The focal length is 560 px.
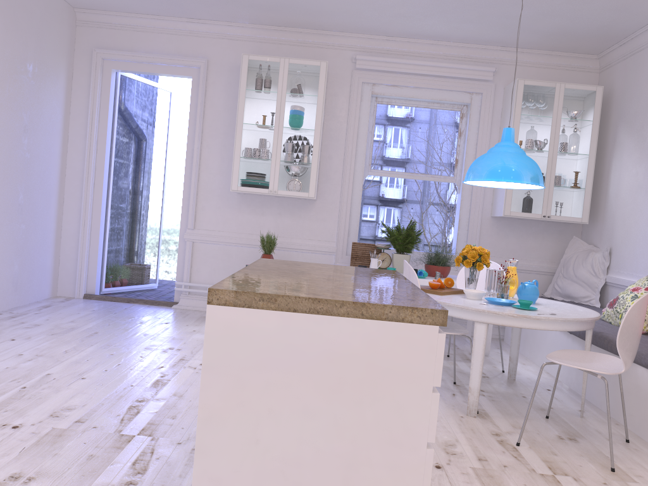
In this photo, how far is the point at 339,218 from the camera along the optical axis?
5.75m

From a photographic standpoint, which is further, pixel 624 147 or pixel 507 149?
pixel 624 147

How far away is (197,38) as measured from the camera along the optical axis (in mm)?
5708

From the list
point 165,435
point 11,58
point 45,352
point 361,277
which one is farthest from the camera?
point 11,58

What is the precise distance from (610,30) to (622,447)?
3669mm

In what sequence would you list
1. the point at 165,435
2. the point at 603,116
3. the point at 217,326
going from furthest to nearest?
the point at 603,116 → the point at 165,435 → the point at 217,326

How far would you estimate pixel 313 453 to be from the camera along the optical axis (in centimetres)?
154

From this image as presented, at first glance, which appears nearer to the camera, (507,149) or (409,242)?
(507,149)

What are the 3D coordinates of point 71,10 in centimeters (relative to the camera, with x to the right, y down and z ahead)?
(-251, -232, 560)

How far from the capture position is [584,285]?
5.25 m

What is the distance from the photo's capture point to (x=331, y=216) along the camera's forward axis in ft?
18.9

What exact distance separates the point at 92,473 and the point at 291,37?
183 inches

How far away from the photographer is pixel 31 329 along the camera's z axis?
14.2ft

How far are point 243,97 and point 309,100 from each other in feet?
2.08

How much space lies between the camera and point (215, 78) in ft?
18.8

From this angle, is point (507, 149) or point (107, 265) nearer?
point (507, 149)

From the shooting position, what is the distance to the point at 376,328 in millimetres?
1522

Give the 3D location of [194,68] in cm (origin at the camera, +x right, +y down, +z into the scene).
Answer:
(-133, -180, 577)

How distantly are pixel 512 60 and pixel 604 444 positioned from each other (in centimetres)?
399

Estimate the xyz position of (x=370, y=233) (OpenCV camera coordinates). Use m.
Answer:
(0.76, -0.15, 9.12)

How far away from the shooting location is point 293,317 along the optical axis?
59.9 inches

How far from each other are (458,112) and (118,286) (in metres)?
4.17

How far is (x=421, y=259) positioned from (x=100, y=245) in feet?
10.9
